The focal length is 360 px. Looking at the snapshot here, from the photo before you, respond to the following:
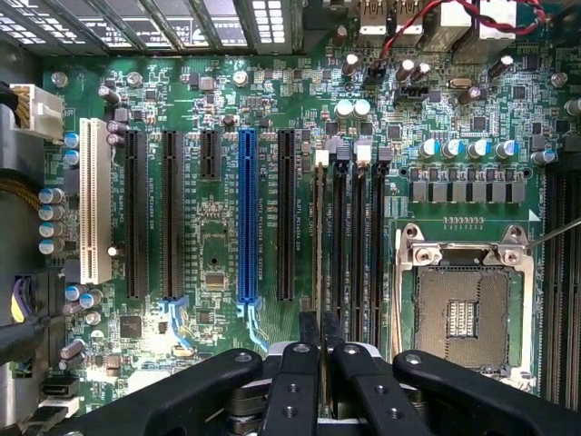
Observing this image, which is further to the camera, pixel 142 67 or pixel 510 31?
pixel 142 67

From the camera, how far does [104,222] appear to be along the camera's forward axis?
18.8 centimetres

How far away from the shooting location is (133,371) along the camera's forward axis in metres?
0.197

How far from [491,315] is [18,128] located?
0.259 m

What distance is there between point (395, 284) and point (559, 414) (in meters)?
0.115

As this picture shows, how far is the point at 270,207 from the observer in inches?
7.60

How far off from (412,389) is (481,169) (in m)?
0.137

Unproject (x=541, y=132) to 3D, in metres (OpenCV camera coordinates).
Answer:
(0.135, -0.048, 0.189)

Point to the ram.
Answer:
(320, 245)

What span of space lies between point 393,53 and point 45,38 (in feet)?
0.580

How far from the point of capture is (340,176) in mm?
188

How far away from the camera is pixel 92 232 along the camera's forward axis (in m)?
0.181

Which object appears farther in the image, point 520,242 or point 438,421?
point 520,242

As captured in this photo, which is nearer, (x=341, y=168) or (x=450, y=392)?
(x=450, y=392)

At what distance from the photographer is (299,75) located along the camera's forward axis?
191 mm

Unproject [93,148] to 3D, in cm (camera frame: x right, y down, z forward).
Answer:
(-10.0, -3.7, 18.0)

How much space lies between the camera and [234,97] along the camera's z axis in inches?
7.57

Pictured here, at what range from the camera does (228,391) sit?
9.5 centimetres

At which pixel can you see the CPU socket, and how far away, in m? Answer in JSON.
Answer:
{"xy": [464, 313], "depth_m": 0.193}
